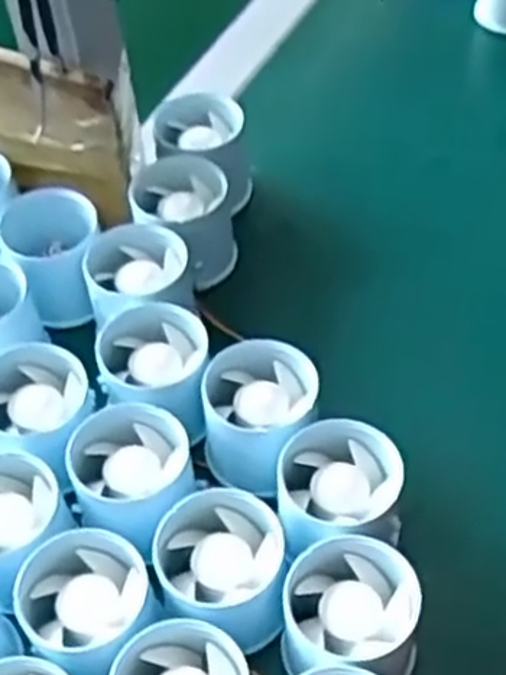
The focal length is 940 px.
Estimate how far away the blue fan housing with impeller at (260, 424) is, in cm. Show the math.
Edges: (262, 338), (262, 498)
True span ≈ 7.3 cm
Apparent span = 498 - 338 = 160 px
Depth = focal length * true span / apparent span = 940 * 7.3 / 160 = 42.9 cm
